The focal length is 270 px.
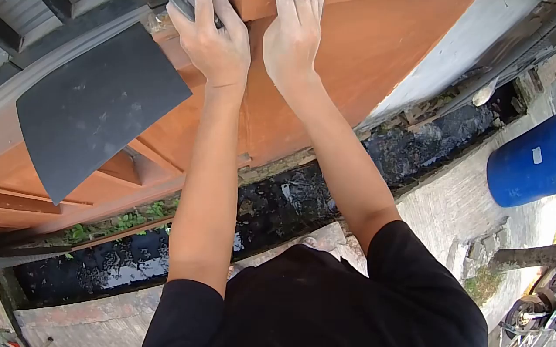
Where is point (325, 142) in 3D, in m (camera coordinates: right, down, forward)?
(0.068, -0.043, 0.378)

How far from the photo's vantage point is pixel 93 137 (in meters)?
0.308

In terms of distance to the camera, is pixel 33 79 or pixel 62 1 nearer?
pixel 62 1

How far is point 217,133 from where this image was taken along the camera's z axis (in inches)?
13.01

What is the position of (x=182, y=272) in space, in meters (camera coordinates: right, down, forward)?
(-0.116, 0.128, 0.309)

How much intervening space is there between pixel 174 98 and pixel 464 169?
1.841 metres

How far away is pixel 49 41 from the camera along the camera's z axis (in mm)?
231

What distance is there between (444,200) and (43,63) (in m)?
1.979

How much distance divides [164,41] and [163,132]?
0.313 m

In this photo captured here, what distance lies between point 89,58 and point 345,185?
44.9cm

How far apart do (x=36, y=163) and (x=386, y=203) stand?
55.3cm

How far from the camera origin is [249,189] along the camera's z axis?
5.853 ft

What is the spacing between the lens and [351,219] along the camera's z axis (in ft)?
1.337

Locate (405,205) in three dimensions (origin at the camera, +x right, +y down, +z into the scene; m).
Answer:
(0.801, 0.209, 1.532)

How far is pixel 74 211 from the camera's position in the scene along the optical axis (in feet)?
3.123

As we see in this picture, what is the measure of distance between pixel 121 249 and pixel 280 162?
4.101 ft

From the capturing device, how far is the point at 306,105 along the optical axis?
35.4 centimetres

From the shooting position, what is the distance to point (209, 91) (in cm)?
34.3

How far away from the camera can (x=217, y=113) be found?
1.078 ft
